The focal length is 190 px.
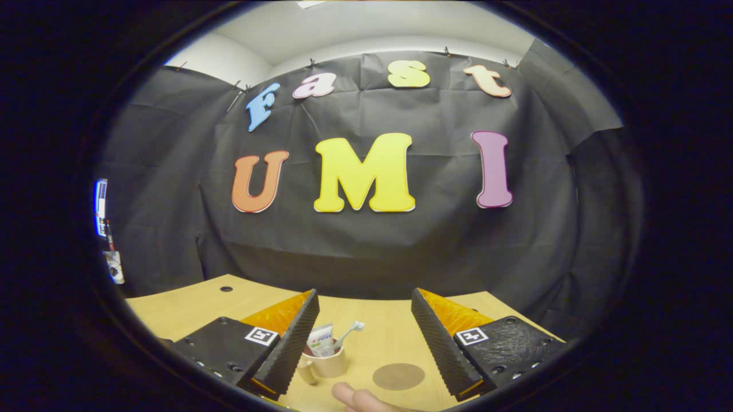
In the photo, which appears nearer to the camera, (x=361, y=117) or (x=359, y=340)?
(x=359, y=340)

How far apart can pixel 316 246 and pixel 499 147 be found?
78.5 cm

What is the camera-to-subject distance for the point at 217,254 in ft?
2.219

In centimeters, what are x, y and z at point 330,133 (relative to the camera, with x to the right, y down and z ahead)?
(-14.9, -35.2, 65.8)

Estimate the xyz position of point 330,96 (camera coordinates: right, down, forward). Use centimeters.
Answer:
(-17.5, -59.5, 67.5)

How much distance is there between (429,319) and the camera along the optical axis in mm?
95

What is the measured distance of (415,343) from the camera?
323mm

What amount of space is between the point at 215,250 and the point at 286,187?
0.584 m

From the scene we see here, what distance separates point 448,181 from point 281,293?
0.773 m

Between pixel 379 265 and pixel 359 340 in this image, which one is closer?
pixel 359 340

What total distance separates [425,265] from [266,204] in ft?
2.156

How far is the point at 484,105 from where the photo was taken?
53.9 cm

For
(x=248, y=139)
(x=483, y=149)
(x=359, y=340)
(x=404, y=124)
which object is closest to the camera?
(x=359, y=340)

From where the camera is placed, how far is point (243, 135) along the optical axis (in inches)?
28.62

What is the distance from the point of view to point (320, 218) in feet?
2.068

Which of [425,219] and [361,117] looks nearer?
[425,219]

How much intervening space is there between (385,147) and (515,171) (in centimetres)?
50.5

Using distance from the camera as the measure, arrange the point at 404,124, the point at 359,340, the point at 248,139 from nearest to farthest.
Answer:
the point at 359,340
the point at 404,124
the point at 248,139

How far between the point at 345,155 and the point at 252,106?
2.578 feet

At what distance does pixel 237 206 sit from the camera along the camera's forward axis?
0.673 m

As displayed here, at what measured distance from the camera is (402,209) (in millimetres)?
592

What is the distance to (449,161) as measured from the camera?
0.565 metres

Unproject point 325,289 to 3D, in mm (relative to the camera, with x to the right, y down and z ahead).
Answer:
(-162, 339, 620)
